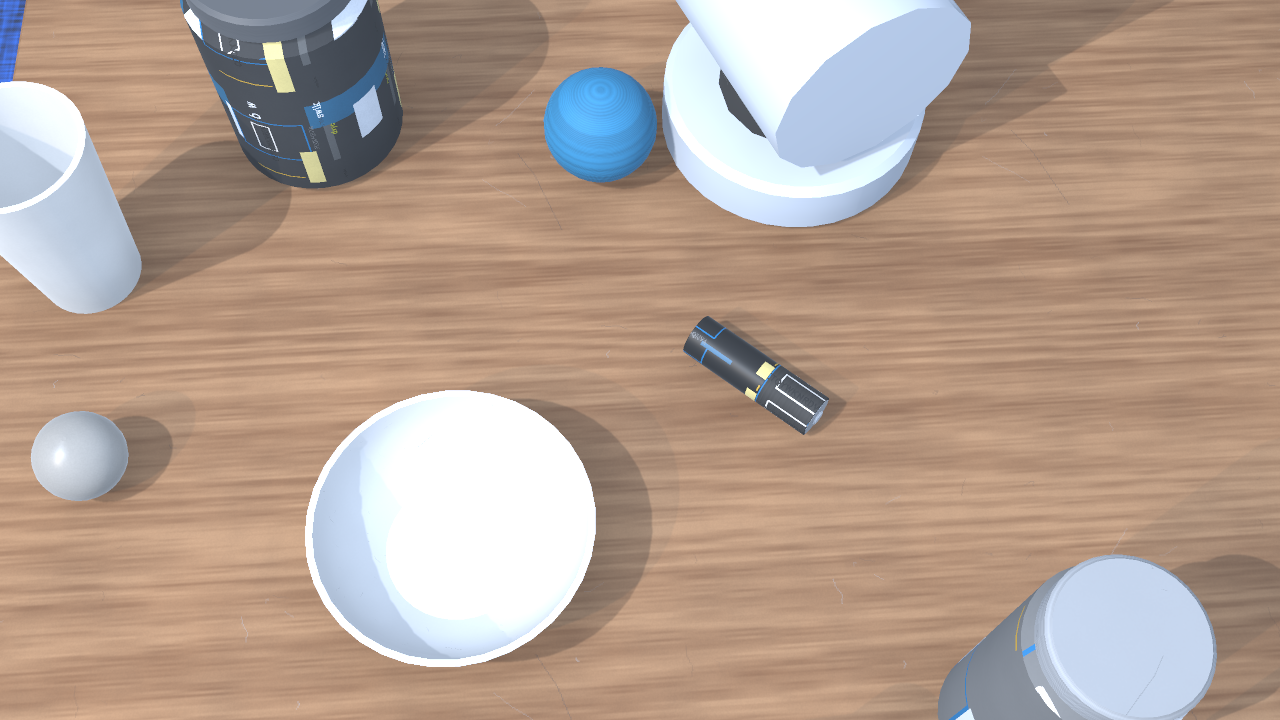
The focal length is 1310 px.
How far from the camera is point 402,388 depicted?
622mm

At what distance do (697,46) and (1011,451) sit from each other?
25.6cm

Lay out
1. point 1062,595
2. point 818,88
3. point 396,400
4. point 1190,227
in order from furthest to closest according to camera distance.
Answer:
point 1190,227 → point 396,400 → point 818,88 → point 1062,595

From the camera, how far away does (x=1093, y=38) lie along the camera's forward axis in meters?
0.723

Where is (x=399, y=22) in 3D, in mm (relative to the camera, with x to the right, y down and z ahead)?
(-132, -185, 717)

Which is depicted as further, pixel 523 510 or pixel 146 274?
pixel 146 274

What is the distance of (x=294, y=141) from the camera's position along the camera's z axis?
625 mm

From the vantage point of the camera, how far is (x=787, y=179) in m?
0.637

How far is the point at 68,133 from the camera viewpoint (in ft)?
1.916

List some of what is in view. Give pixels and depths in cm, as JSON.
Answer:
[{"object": "ball", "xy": [79, 455], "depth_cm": 56.4}, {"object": "bowl", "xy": [450, 528], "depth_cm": 58.9}]

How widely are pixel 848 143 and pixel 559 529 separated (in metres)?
0.227

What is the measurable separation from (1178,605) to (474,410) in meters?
0.300

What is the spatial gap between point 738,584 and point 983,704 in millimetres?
129

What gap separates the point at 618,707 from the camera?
560mm

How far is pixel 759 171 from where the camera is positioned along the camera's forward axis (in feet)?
2.095

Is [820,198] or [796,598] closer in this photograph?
[796,598]

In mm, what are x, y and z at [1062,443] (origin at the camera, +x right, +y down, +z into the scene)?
(199, 39, 618)

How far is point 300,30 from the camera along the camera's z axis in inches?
22.21
